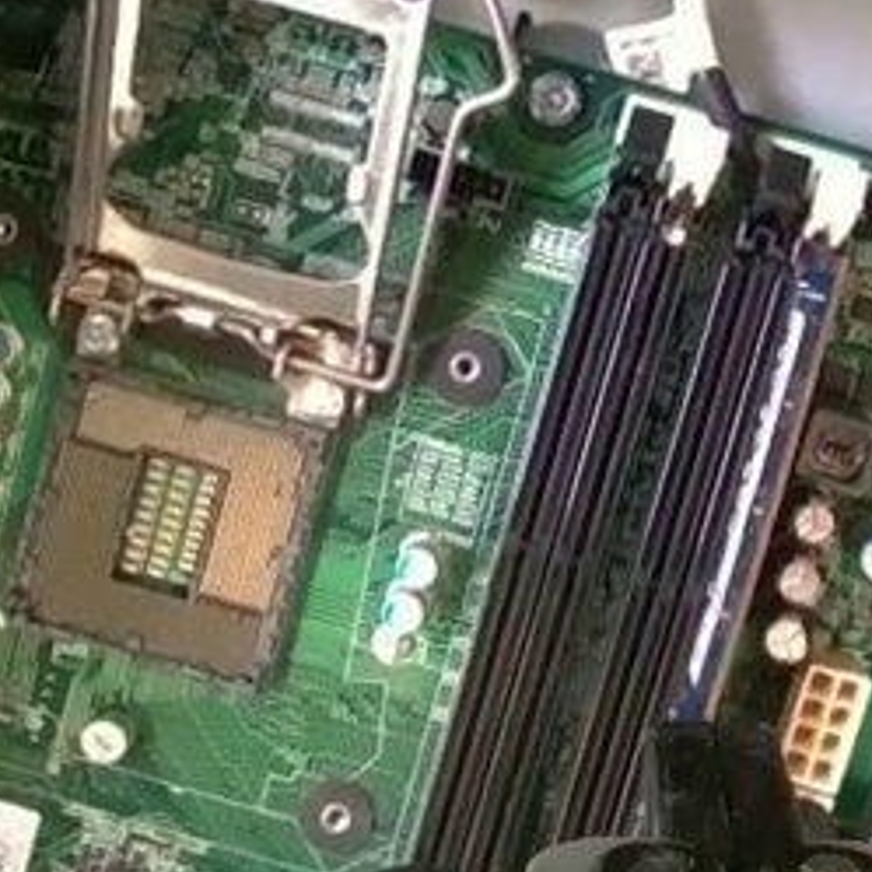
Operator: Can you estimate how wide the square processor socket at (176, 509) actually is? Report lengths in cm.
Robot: 4.1 centimeters.
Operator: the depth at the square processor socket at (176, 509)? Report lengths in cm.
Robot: 21.6 centimeters.
